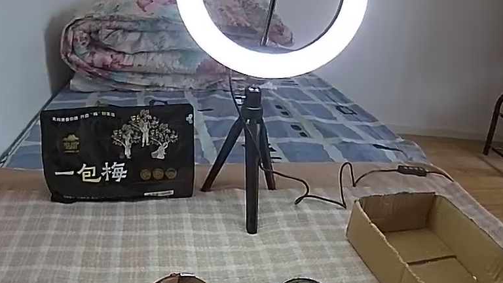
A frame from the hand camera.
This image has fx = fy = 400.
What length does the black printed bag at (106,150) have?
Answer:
0.233 m
